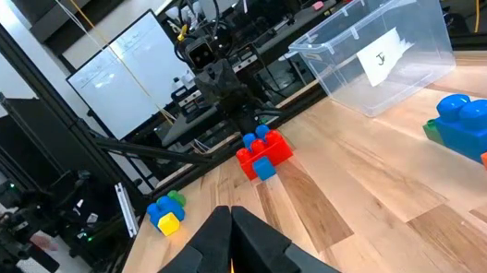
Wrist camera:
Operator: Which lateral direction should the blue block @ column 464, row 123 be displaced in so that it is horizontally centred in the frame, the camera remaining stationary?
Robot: left
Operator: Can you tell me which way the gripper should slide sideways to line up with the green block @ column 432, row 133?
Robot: right
